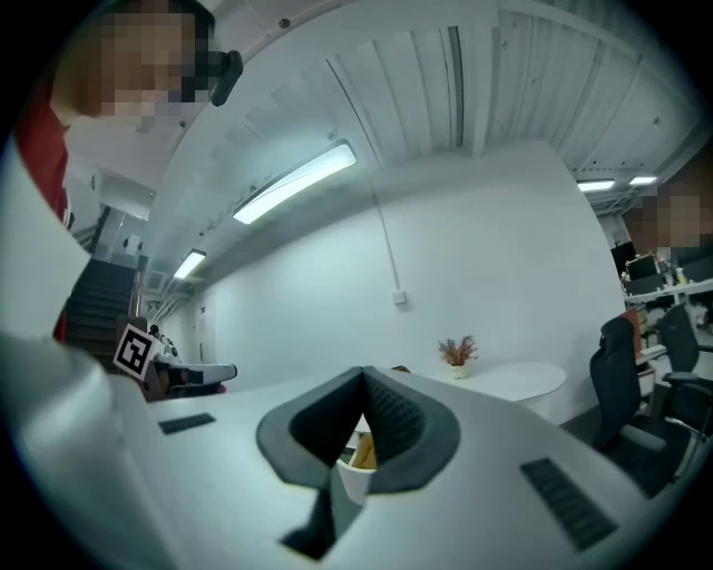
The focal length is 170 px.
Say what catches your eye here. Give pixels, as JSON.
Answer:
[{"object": "drawer", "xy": [362, 451]}]

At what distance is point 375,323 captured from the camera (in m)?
1.274

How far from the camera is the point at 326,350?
1.391 metres

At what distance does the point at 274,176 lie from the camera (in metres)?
1.375

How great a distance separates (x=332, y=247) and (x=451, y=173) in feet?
4.338

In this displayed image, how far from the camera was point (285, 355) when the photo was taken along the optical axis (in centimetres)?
156.0

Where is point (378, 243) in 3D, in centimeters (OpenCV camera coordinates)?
(13.5, -32.9, 140.1)

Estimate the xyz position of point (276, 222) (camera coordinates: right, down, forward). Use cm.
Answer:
(-115.1, -80.5, 204.3)

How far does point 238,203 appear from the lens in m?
1.562

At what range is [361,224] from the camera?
1506mm

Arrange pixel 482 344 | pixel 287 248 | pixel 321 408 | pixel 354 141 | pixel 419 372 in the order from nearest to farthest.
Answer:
1. pixel 321 408
2. pixel 482 344
3. pixel 419 372
4. pixel 354 141
5. pixel 287 248

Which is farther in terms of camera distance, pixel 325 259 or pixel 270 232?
pixel 270 232

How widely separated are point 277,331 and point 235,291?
3.830 feet

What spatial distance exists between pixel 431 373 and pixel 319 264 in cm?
134.4

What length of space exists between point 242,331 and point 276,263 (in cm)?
107.5

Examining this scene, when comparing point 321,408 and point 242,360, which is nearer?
point 321,408

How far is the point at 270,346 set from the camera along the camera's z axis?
1.670m

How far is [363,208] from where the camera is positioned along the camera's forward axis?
5.024 feet
